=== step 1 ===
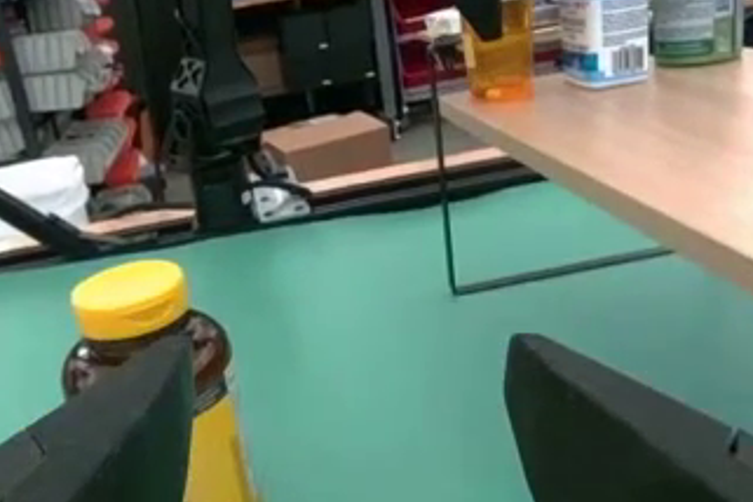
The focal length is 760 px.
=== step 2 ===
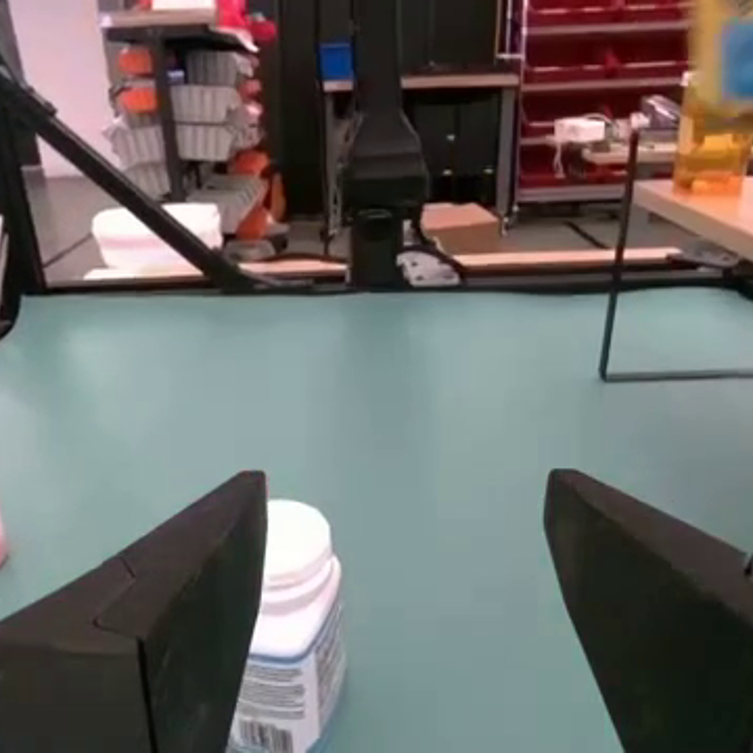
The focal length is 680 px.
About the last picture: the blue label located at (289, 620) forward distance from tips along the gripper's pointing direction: 0.09 metres
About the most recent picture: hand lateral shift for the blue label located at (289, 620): Left by 0.03 metres
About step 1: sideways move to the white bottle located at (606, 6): Right by 0.17 metres
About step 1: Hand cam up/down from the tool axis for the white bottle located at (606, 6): Up
